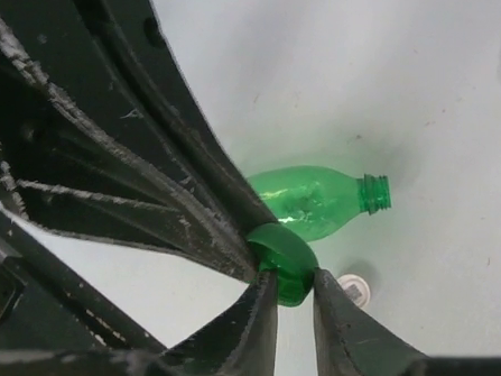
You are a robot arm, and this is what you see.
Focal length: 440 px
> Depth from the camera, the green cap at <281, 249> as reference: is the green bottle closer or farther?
Farther
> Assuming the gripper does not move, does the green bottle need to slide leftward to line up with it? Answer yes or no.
Yes
